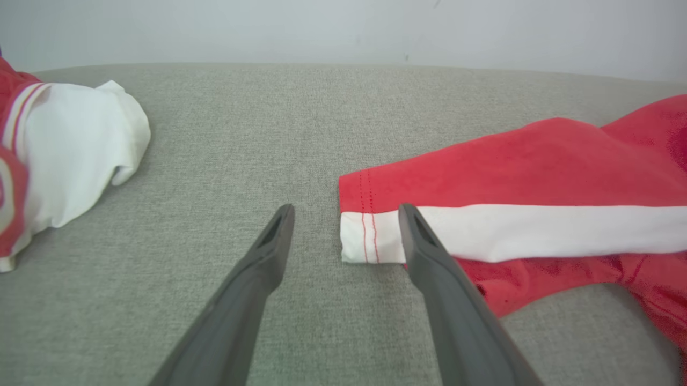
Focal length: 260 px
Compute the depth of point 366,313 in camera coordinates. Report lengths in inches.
4.6 in or so.

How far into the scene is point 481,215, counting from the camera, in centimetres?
Point 481,215 sits about 13.6 cm away.

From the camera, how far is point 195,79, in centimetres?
I'd estimate 22.5 cm.

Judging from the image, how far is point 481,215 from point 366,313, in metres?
Roughly 0.077 m.

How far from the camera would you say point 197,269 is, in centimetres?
Somewhere near 12.3 cm.

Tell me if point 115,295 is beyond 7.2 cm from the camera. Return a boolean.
true

